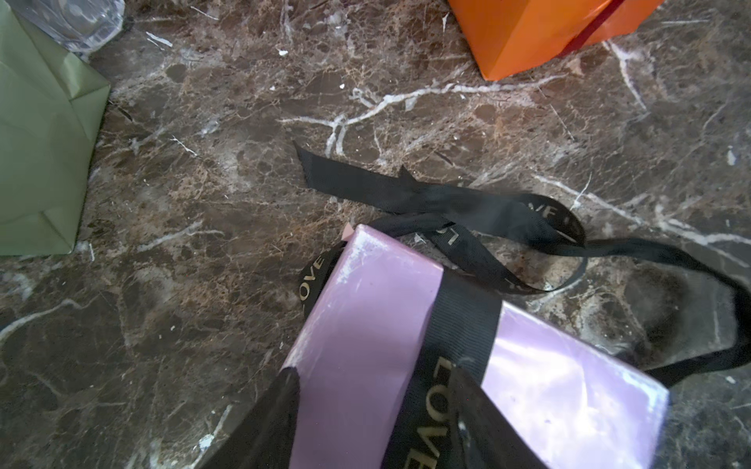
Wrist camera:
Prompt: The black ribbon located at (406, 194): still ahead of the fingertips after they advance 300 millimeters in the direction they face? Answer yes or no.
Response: no

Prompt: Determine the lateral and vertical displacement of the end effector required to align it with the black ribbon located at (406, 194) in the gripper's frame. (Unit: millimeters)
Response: right by 25 millimeters / up by 26 millimeters

